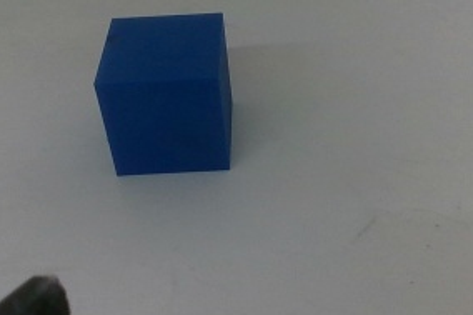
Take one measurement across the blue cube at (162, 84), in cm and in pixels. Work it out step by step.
Physical size ~ 6.9 cm
Edges: (159, 17), (167, 172)
Size in the image = sqrt((167 - 159)**2 + (172 - 17)**2) = 155 px
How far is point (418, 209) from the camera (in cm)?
30.6
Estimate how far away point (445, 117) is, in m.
0.351
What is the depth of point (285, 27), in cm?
42.3
